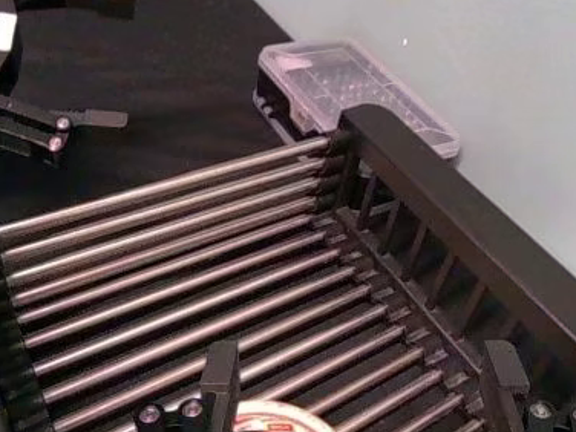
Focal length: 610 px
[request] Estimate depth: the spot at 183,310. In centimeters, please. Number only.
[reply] 32.8
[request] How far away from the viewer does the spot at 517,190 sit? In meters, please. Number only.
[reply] 0.387
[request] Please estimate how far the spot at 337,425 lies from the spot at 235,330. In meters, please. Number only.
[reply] 0.074
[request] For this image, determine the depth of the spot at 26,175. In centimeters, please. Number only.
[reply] 40.9
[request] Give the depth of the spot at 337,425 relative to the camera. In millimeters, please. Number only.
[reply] 292
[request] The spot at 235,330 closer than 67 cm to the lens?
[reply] Yes.
